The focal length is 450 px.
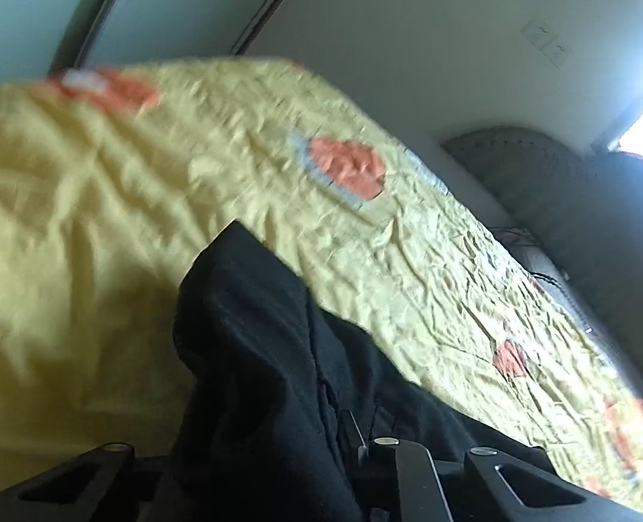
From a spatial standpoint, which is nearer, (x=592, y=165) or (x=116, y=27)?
(x=116, y=27)

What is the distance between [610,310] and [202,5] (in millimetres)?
1731

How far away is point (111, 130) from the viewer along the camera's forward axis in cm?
22.9

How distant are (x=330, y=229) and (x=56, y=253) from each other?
0.22 m

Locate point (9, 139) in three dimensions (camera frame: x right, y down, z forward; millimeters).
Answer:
(-145, -63, 169)

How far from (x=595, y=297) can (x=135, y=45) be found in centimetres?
170.8

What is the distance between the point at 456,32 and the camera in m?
1.28

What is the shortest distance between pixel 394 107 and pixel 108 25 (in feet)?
3.15

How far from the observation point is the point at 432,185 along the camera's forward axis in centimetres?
72.0

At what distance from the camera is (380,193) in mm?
479

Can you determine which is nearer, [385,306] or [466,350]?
[385,306]

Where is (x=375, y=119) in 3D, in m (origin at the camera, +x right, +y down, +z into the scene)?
(0.181, -0.480, 1.458)

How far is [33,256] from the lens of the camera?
0.15 metres

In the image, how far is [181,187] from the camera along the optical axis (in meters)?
0.24

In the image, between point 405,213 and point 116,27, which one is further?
point 116,27

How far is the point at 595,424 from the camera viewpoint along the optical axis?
1.751 ft

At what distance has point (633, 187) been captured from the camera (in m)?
1.30

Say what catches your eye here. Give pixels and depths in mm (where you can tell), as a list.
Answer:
- black pants [271,370]
- yellow bed cover [7,250]: 139 mm
